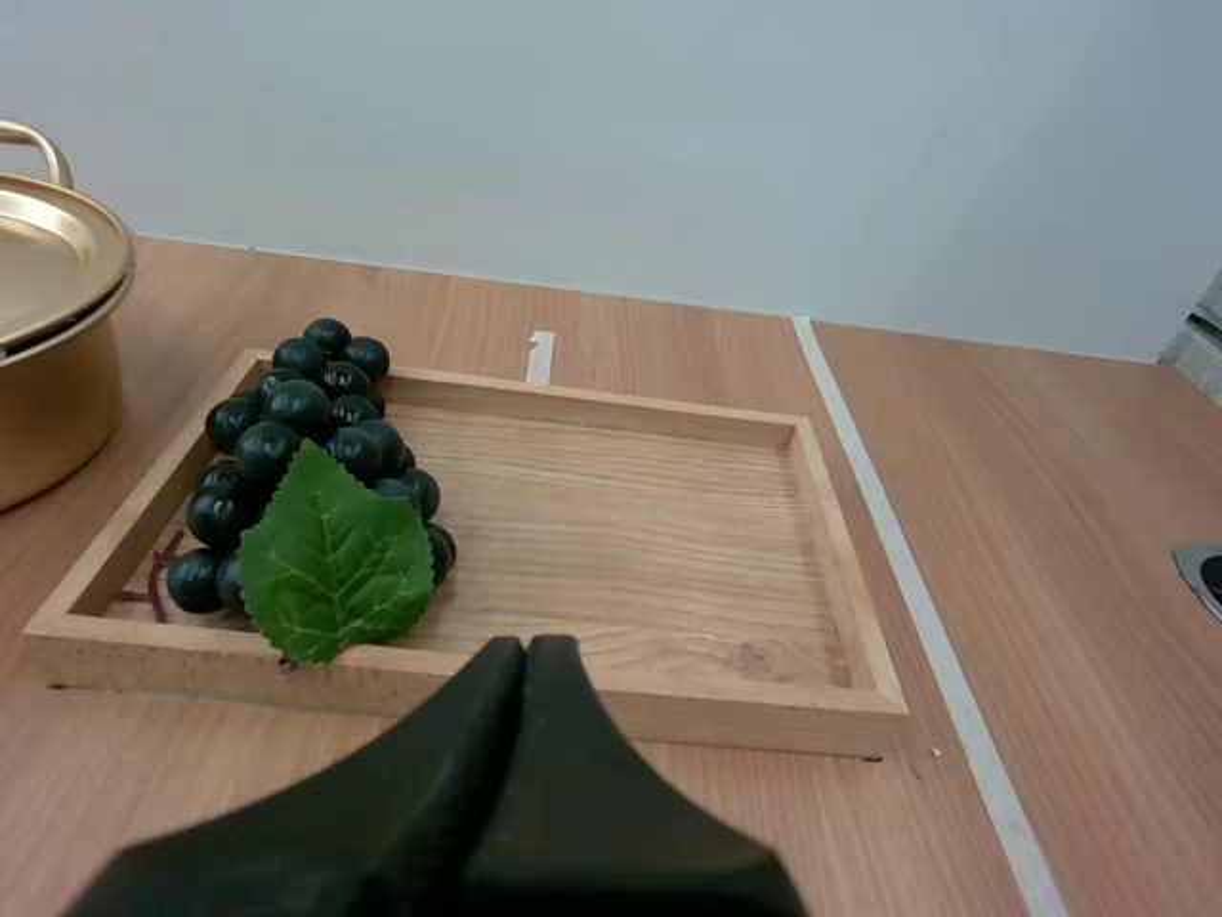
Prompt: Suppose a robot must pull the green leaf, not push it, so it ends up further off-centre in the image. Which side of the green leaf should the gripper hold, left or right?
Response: left

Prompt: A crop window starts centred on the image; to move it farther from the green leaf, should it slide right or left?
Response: right

